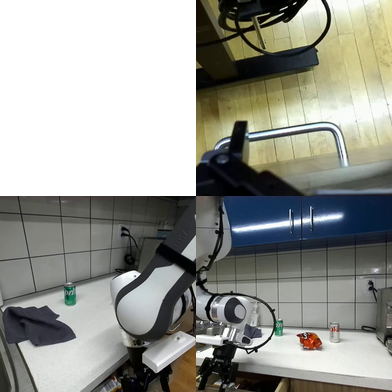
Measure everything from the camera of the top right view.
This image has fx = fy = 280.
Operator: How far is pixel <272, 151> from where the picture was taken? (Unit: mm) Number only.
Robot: 945
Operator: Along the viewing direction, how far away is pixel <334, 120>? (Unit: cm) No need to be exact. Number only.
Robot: 98
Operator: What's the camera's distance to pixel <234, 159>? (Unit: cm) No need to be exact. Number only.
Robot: 11
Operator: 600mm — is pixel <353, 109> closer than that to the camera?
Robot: No.
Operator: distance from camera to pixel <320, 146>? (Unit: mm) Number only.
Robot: 958
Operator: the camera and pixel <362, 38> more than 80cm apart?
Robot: Yes.
